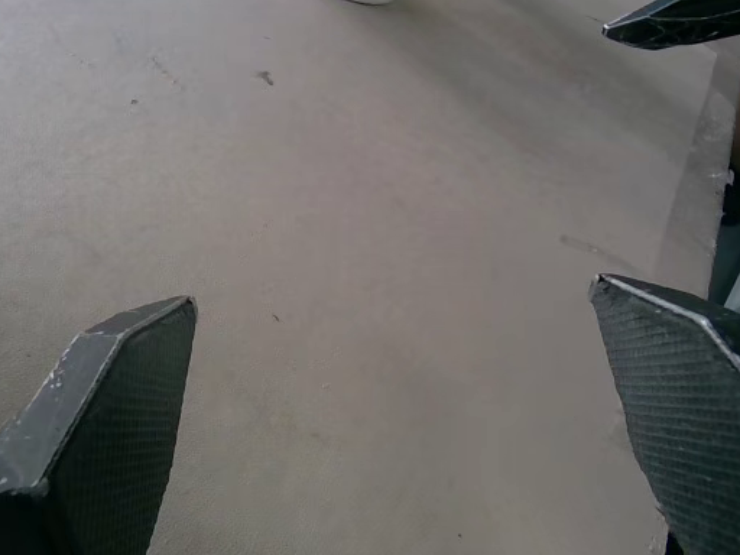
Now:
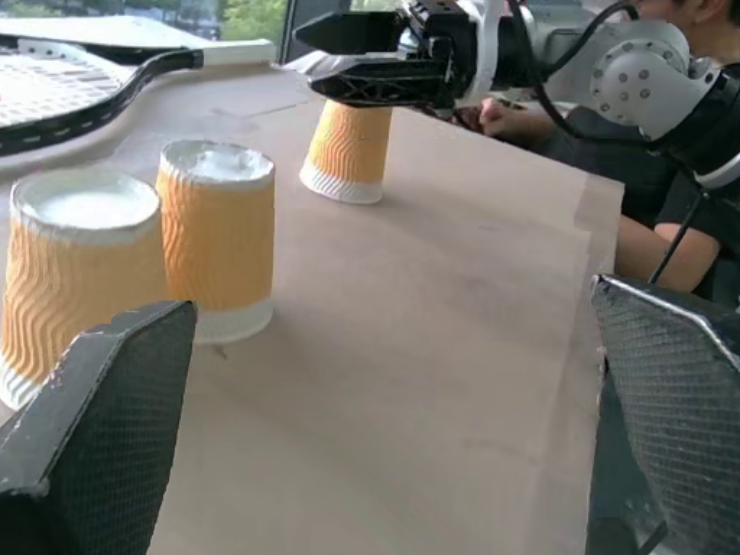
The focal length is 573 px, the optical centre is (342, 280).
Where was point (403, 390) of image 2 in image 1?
[496, 173]
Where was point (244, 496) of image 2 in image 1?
[294, 250]
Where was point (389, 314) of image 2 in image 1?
[483, 87]
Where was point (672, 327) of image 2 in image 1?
on the gripper
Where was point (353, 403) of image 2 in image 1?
[435, 174]
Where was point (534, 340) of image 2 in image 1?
[651, 152]
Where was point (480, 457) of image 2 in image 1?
[584, 265]
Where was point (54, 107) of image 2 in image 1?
out of view
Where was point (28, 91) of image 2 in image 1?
out of view
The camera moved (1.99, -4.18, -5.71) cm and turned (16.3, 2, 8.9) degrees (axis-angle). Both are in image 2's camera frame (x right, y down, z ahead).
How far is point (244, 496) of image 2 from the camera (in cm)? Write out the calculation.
Match in image 1: (294, 250)
Lens distortion: small
Corrected for the turn = (294, 250) rotated by (-16.3, -2, -8.9) degrees = (281, 425)
Parallax in y = 425 − 496 = -71 px
Pixels from centre = 425 − 280 = 145 px
Depth = (focal length × move down − pixels from centre × move ahead) ÷ parallax = (573 × (-4.18) − 145 × (-5.71)) ÷ (-71) = (-2395.14 − (-827.95)) ÷ (-71) = -1567.19 ÷ (-71) = 22.1 cm
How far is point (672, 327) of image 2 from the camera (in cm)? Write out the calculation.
Match in image 1: it moves with the camera, so can't triangulate
Estimated depth ≈ 7.9 cm
